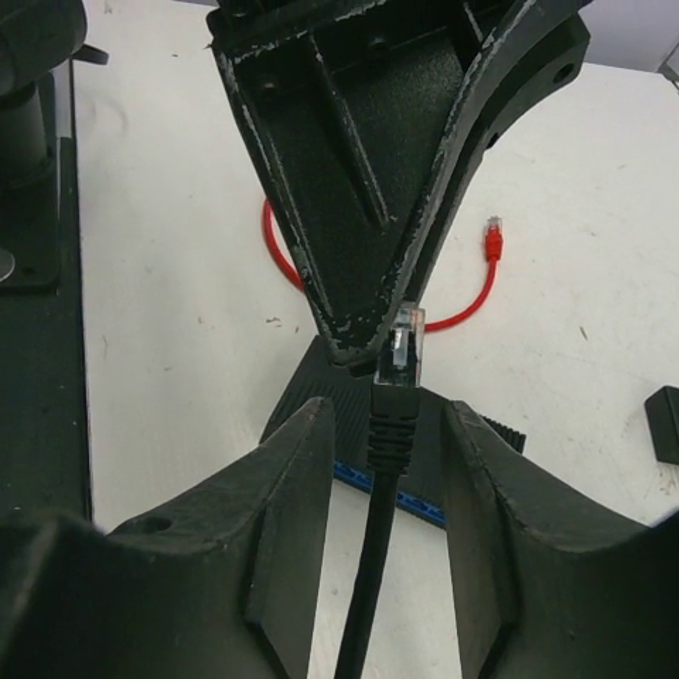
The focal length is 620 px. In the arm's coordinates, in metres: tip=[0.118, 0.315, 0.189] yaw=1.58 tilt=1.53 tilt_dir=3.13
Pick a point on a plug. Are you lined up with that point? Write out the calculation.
Plug: at (675, 410)
Where the gripper would land if lowered straight down: (385, 414)
Gap right in the picture ≈ 0.256 m
Gap up in the picture ≈ 0.140 m
Picture right, in the arm's axes = (cos(yaw), sin(yaw)) = (cos(1.58), sin(1.58)) = (-0.009, 1.000)
Picture up, in the arm's axes = (-sin(yaw), cos(yaw)) = (-1.000, -0.009)
Move = gap right * picture right + gap up * picture up = 0.256 * (-0.009, 1.000) + 0.140 * (-1.000, -0.009) = (-0.142, 0.255) m
Goal = tip + move = (0.118, 0.315) + (-0.142, 0.255) = (-0.024, 0.570) m
Length of the move = sqrt((-0.142)^2 + 0.255^2) = 0.292 m
Lined up (within 0.02 m)? 0.292 >= 0.02, so no
